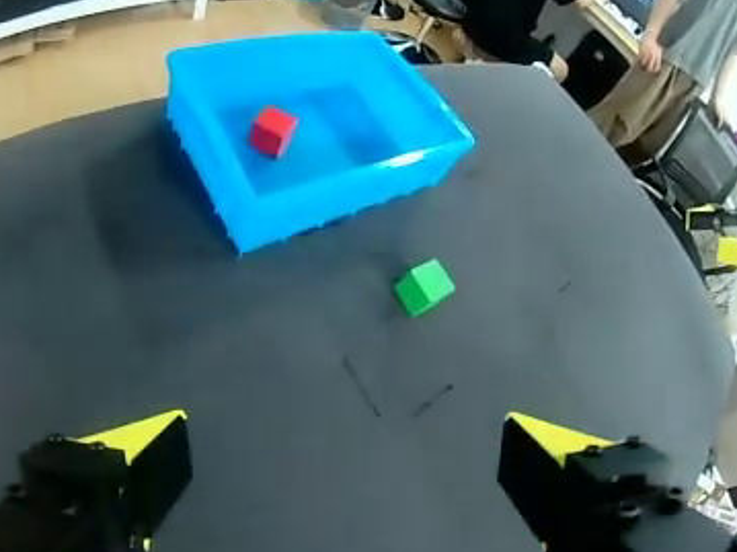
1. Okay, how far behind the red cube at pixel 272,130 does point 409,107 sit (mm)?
approximately 71 mm
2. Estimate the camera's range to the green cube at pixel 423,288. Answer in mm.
approximately 322 mm
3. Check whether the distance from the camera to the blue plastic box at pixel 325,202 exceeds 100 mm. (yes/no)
yes
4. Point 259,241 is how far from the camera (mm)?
approximately 305 mm
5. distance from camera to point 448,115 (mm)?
approximately 372 mm
